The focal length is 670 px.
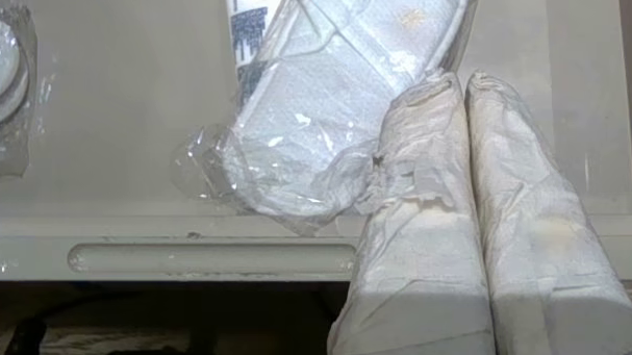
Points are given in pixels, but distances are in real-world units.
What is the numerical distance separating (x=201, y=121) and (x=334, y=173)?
0.582 feet

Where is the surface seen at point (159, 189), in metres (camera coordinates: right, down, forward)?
(-0.114, 0.008, 0.523)

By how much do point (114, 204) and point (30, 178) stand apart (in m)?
0.069

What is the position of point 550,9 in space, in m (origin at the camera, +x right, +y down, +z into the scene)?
(0.182, -0.130, 0.497)

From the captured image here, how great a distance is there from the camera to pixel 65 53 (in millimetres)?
556

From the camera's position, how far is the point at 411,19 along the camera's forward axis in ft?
1.453

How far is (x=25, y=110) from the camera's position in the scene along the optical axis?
21.68 inches

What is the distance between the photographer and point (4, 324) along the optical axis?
0.924 meters

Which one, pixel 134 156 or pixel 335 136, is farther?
pixel 134 156

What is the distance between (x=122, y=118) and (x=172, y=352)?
1.412 feet

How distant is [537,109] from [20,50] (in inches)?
15.73

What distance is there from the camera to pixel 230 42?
536 mm

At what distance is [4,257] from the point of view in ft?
1.102

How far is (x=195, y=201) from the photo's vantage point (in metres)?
0.517

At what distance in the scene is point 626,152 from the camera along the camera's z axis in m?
0.468

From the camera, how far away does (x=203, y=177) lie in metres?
0.516

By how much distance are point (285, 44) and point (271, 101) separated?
0.044 metres

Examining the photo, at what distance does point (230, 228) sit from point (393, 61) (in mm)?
160

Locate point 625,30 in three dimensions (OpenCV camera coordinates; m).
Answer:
(0.234, -0.111, 0.476)
